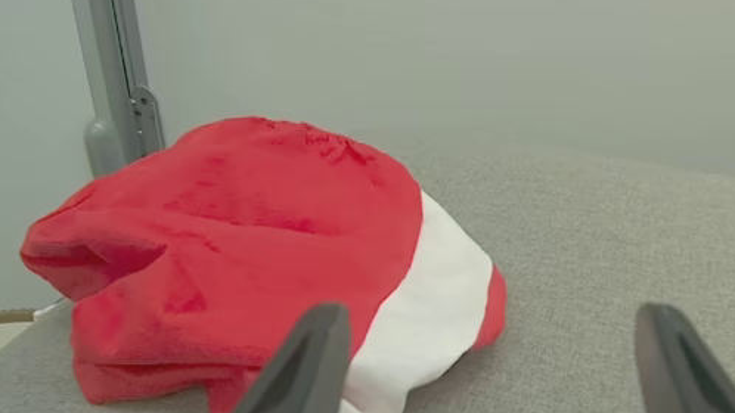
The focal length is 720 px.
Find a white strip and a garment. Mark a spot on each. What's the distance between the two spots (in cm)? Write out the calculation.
White strip: pixel (424, 329), depth ≈ 26.4 cm
Garment: pixel (300, 204), depth ≈ 33.9 cm
Difference in the image plane ≈ 8.3 cm
Depth difference = 33.9 − 26.4 = 7.5 cm
Straight-line distance = √(difference in the image plane² + depth difference²) = √(8.3² + 7.5²) = 11.2 cm
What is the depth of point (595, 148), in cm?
79.1
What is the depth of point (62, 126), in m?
0.728
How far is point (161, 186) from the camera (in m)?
0.337
